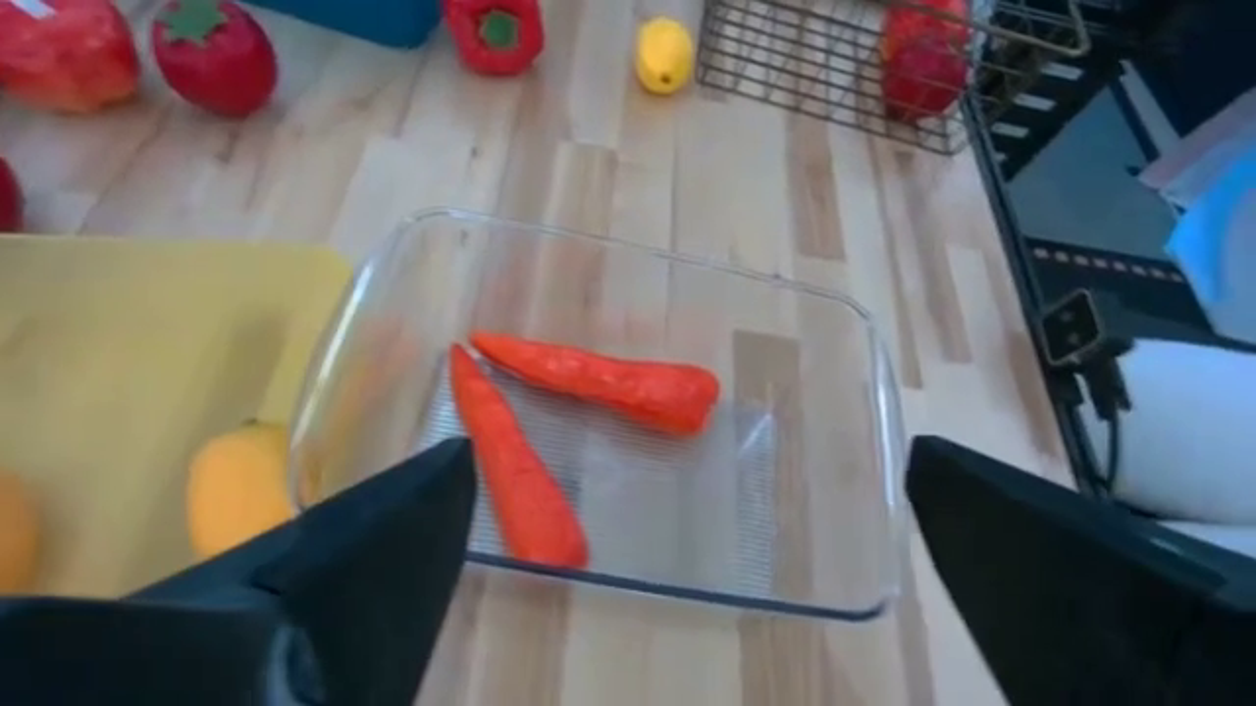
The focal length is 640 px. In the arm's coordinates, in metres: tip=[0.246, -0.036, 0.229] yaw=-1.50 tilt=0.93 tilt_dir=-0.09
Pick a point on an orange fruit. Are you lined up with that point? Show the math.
Orange fruit: at (238, 471)
Going straight down, the gripper lands at: (555, 657)
Gap right in the image: about -0.145 m
Gap up in the image: about 0.060 m
Image right, in the arm's axes = (cos(yaw), sin(yaw)) = (cos(-1.50), sin(-1.50)) = (0.071, -0.997)
Image up, in the arm's axes = (-sin(yaw), cos(yaw)) = (0.997, 0.071)
Move = gap right * image right + gap up * image up = -0.145 * (0.071, -0.997) + 0.060 * (0.997, 0.071) = (0.050, 0.149) m
New position = tip + move = (0.246, -0.036) + (0.050, 0.149) = (0.296, 0.113) m
Distance to move = sqrt(0.050^2 + 0.149^2) = 0.157 m
Lined up (within 0.02 m)? 0.157 >= 0.02, so no
